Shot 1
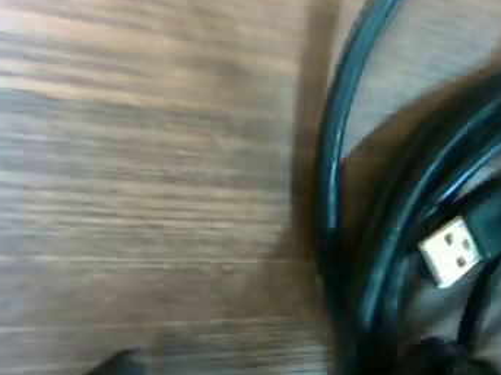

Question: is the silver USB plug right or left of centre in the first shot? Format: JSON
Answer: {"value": "right"}

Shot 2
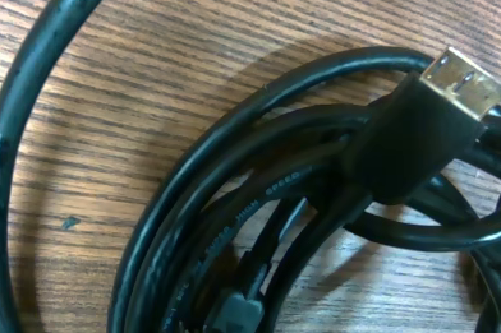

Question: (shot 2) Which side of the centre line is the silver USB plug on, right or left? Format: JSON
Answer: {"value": "right"}

